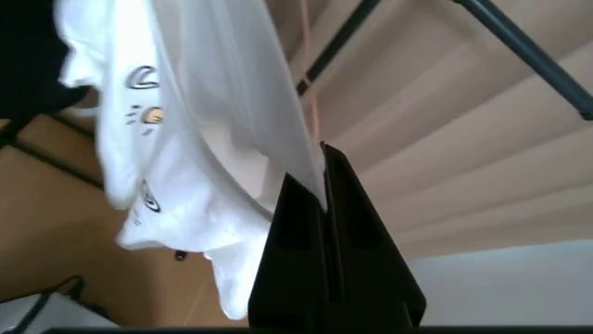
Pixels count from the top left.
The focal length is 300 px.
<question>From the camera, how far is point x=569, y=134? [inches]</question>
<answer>25.9 in from the camera.</answer>
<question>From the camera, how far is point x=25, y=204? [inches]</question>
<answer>41.1 in from the camera.</answer>
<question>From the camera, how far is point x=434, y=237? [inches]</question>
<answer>49.3 in from the camera.</answer>
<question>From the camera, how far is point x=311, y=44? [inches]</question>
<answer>25.9 in from the camera.</answer>
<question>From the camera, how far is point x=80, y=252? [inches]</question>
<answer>41.8 in from the camera.</answer>
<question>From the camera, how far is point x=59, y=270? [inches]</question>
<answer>40.2 in from the camera.</answer>
